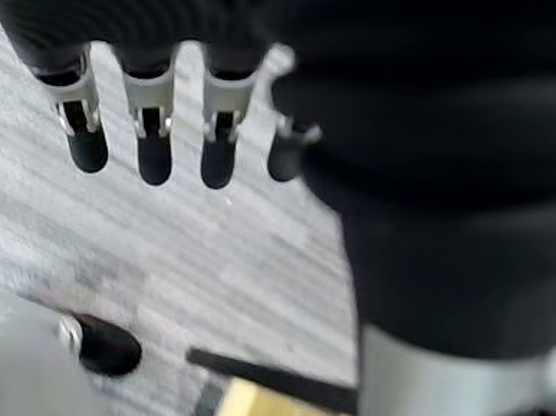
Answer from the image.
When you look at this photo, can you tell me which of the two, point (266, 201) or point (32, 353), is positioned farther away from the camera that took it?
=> Point (266, 201) is further away.
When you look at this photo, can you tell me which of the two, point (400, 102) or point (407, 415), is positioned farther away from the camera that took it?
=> Point (407, 415) is further away.
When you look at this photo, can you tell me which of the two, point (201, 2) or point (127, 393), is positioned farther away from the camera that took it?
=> Point (127, 393) is further away.
